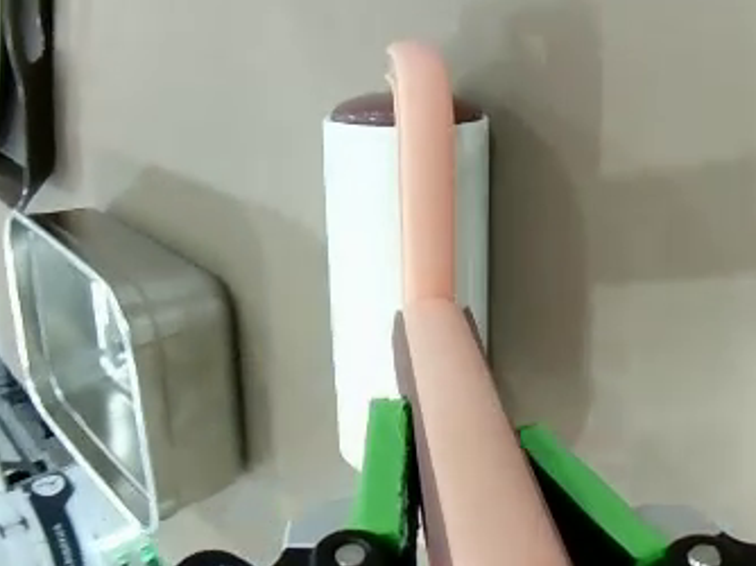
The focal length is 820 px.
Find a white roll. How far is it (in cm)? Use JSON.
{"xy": [361, 152], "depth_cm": 19.4}
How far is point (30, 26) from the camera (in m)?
0.463
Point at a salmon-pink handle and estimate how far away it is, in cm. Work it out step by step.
Position in the image: (417, 66)
Edge pixels: (400, 173), (454, 170)
Span in pixels = √((454 − 400)² + (173 − 170)²) = 54 px
Real span ≈ 1.2 cm
Distance = focal length × real span / span in pixels = 820 × 1.2 / 54 = 18.2 cm
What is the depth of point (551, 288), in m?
0.228
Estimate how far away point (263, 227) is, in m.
0.322
